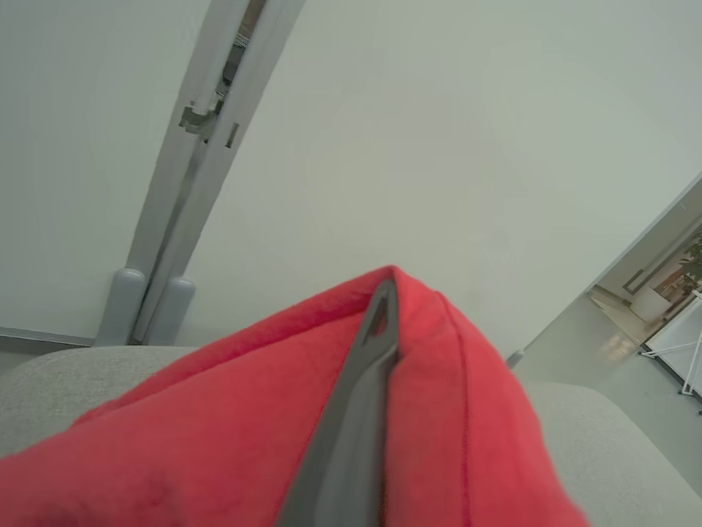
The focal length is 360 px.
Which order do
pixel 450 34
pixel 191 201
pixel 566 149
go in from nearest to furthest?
pixel 450 34 < pixel 191 201 < pixel 566 149

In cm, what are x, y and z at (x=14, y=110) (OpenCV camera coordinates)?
(-36.7, -16.6, 41.0)

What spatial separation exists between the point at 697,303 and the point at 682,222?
3.177ft

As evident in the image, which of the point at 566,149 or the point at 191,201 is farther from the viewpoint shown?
the point at 566,149

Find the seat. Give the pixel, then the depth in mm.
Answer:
(622, 440), 643 mm

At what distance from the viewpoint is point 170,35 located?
407 mm

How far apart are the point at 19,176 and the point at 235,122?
25.8cm

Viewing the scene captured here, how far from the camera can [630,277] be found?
3.594 m

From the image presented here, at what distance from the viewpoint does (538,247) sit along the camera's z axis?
30.88 inches

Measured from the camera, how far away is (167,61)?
421 millimetres

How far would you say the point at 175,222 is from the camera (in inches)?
21.55

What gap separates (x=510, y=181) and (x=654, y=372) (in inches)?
133.28

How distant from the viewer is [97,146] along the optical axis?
0.455m

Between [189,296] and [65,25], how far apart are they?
1.239 feet

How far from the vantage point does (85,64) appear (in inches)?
15.86

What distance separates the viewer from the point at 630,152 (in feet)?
2.231

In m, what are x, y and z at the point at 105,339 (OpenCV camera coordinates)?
(-0.388, 0.122, 0.604)

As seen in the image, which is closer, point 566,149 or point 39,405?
point 39,405
